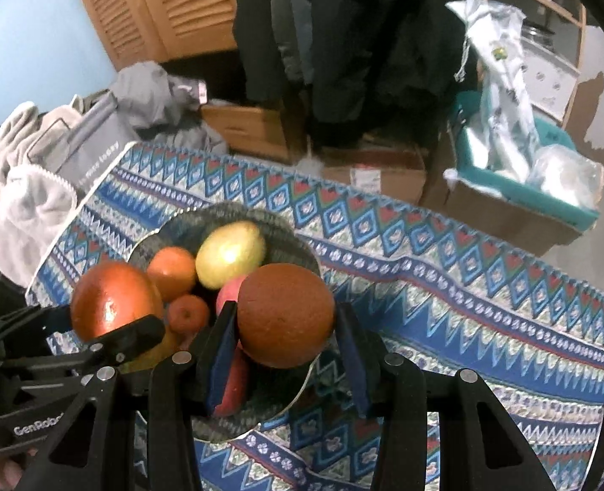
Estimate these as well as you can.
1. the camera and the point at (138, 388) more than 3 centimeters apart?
Yep.
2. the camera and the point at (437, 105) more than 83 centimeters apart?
Nope.
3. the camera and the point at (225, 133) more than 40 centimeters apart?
Yep.
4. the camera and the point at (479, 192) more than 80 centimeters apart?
Nope.
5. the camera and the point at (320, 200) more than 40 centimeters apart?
Nope.
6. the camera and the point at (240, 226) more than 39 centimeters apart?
Nope.
